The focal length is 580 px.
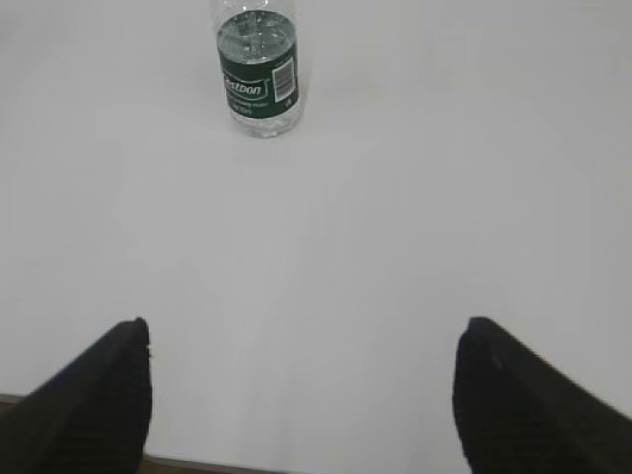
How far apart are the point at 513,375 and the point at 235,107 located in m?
0.388

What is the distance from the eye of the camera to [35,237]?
420 millimetres

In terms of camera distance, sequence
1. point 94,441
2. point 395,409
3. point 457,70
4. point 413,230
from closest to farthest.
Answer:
point 94,441 < point 395,409 < point 413,230 < point 457,70

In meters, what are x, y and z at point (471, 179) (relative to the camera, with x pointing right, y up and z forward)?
(0.116, 0.043, 0.437)

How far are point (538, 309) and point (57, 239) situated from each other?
33.2cm

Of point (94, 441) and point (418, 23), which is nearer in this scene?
point (94, 441)

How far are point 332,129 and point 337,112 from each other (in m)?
0.020

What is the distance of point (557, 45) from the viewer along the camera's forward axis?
519 millimetres

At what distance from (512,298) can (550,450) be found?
31.5cm

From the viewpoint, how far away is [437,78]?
1.650ft

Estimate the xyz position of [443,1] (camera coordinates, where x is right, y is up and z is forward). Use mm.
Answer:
(123, 228, 564)

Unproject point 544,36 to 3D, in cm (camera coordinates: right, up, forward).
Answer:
(20.5, 18.1, 52.8)

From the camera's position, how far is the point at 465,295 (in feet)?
1.253

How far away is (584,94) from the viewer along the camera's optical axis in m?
0.483

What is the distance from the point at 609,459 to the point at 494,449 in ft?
0.104

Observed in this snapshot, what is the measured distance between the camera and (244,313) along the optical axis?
38.0 centimetres

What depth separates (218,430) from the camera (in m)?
0.339

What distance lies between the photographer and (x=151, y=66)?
0.526 meters

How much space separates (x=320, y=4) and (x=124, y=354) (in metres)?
0.532

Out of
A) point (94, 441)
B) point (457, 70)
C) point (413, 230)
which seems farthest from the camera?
point (457, 70)

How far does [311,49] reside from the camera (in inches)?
20.96

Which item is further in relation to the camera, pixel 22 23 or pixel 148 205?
pixel 22 23

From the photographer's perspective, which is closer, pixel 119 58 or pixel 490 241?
pixel 490 241
